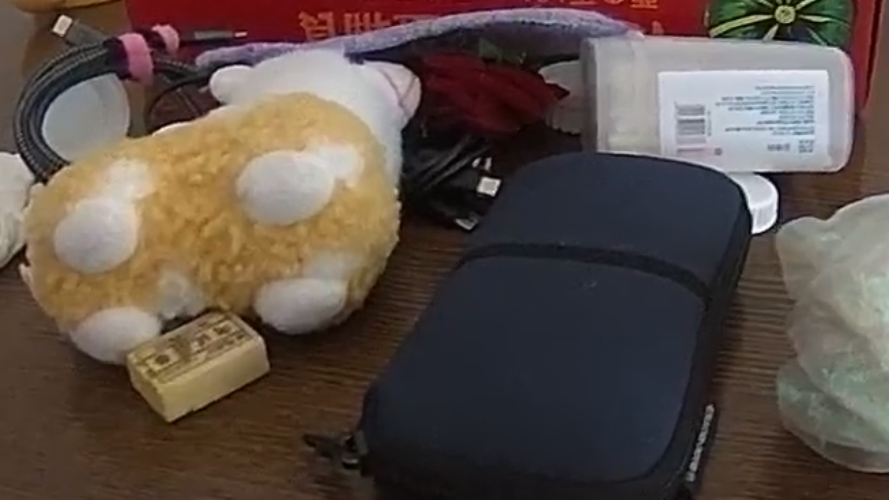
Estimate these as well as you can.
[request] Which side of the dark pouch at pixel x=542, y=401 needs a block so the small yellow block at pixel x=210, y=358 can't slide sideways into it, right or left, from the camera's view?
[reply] Left
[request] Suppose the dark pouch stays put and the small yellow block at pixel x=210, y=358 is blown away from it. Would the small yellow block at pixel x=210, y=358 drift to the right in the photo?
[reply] No
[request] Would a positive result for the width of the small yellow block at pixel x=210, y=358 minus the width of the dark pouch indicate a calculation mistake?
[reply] Yes
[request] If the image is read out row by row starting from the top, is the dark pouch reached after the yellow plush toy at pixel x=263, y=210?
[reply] Yes
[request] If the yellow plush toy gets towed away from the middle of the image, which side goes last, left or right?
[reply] Right
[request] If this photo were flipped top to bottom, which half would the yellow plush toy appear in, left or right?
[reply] Left
